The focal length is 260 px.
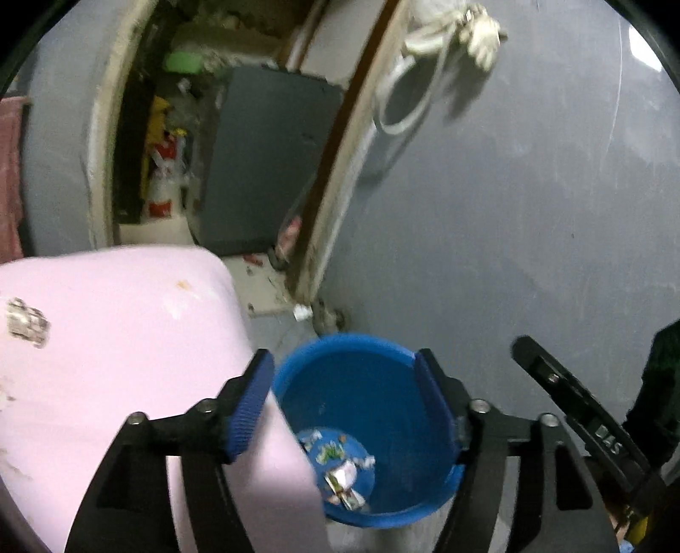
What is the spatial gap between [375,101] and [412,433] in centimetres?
74.4

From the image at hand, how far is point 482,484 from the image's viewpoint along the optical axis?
0.140 feet

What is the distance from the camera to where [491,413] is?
68 mm

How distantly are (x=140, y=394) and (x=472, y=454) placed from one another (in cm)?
18.7

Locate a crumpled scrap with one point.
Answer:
(24, 323)

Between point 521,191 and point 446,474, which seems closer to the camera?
point 446,474

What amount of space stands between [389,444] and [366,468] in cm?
8.0

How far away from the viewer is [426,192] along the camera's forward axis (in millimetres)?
690

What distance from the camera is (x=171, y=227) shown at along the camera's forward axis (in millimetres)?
1195

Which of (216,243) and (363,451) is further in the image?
(216,243)

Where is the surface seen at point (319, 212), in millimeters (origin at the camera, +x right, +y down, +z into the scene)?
(-76, -255, 866)

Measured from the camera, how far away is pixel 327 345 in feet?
1.179

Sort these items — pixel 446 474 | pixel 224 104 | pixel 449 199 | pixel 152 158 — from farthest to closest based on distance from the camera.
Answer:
pixel 152 158 → pixel 224 104 → pixel 449 199 → pixel 446 474

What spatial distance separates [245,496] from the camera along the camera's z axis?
0.342 ft

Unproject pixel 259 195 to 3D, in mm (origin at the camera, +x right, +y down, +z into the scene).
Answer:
(-353, -388, 1029)

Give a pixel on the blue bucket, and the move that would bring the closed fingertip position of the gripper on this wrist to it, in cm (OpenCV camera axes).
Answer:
(365, 349), offset (3.6, 5.9, 25.2)

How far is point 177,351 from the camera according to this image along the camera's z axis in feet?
0.543

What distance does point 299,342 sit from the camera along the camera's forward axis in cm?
90.1

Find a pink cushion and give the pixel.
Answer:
(106, 339)
